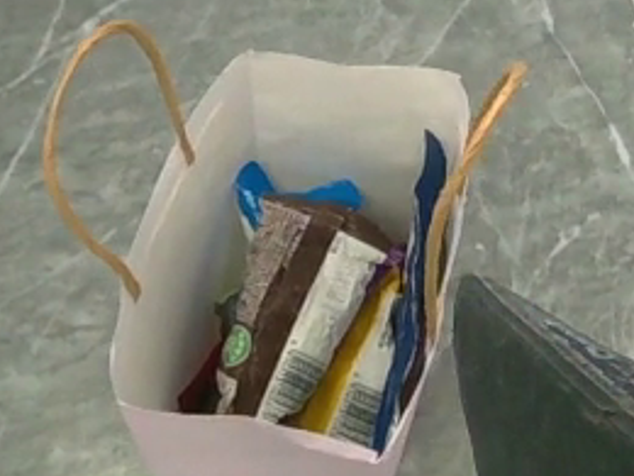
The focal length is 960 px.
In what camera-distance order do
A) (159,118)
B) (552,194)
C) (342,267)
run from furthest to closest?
(159,118) > (552,194) > (342,267)

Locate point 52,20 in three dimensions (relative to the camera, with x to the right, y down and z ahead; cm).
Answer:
(-18.7, -15.4, 65.4)

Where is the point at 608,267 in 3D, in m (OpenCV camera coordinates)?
(0.159, 0.015, 0.543)

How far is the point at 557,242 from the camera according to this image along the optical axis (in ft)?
1.81

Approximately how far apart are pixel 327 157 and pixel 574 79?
0.26 metres

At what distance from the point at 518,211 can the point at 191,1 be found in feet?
0.89

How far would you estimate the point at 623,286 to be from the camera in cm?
53.7

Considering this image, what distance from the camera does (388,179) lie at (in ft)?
1.34

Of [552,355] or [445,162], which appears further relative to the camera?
[445,162]

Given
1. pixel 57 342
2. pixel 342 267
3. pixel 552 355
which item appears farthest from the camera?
pixel 57 342

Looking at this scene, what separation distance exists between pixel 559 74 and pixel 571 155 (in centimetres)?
6.3

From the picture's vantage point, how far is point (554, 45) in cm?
62.6

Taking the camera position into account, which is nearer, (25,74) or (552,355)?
(552,355)

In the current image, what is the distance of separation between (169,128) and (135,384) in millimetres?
300

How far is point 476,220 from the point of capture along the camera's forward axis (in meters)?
0.56

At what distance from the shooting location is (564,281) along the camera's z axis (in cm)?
54.0

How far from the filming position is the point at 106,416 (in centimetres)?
50.7

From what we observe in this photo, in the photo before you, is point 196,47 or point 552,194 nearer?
point 552,194

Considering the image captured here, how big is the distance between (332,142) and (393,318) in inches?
3.06

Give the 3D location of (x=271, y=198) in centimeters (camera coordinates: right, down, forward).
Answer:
(-1.9, -1.6, 39.0)

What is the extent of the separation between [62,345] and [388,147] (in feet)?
0.79

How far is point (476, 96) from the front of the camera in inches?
23.91

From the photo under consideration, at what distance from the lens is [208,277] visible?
40.8 cm
